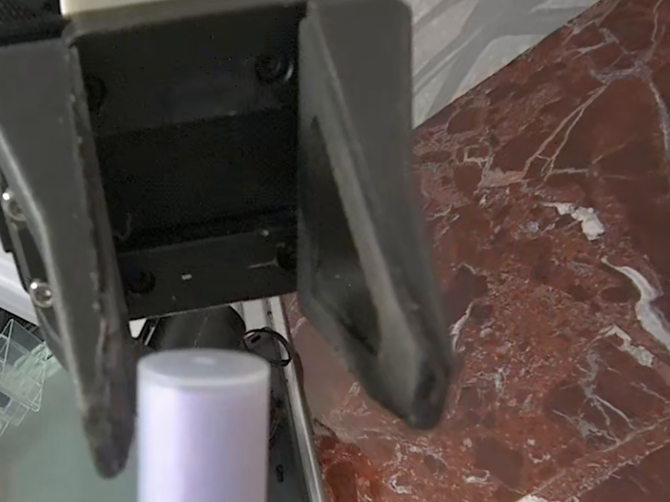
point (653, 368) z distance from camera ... 401 mm.
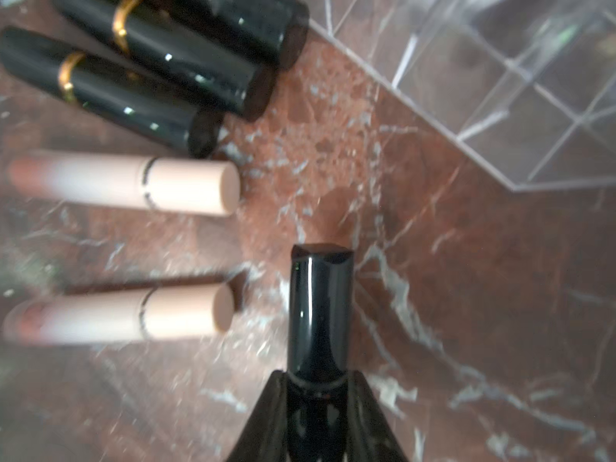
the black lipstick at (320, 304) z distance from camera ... 75 mm.
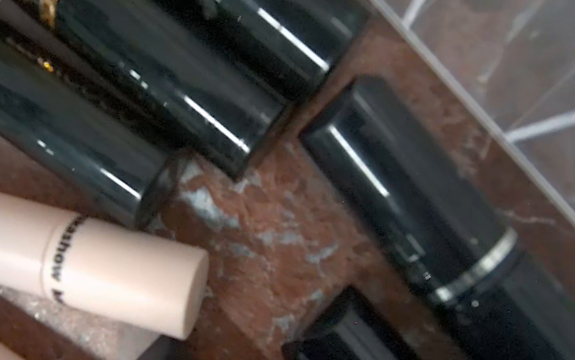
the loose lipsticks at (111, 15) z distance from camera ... 94 mm.
